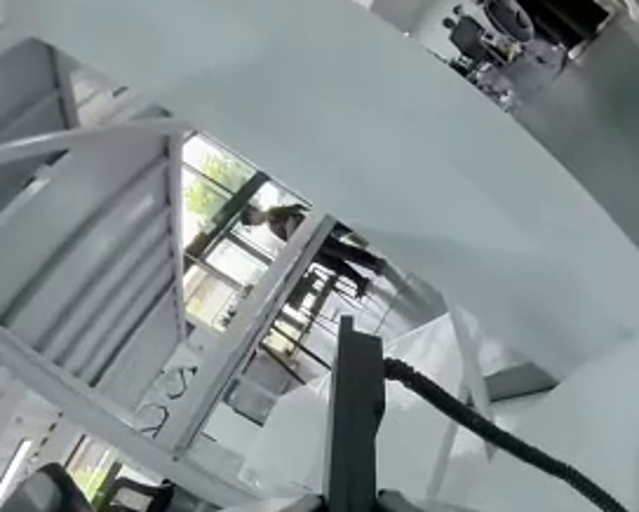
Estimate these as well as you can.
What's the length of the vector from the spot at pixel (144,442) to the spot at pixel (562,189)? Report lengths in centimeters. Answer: 64.0
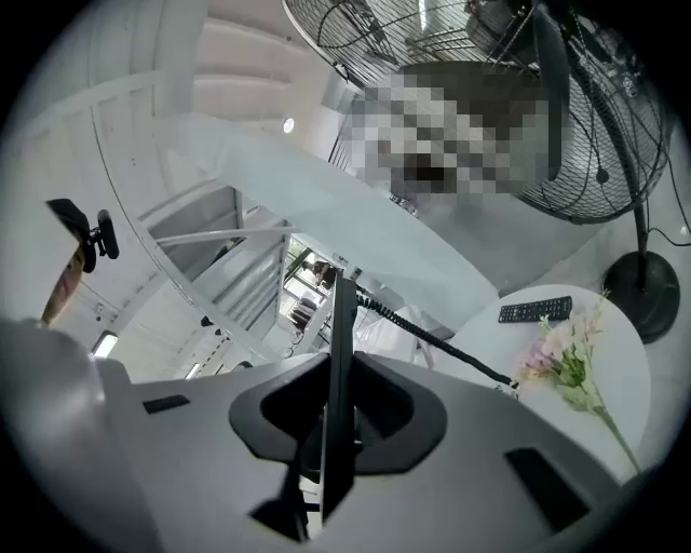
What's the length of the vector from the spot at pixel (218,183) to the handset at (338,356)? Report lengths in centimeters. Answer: 108.1
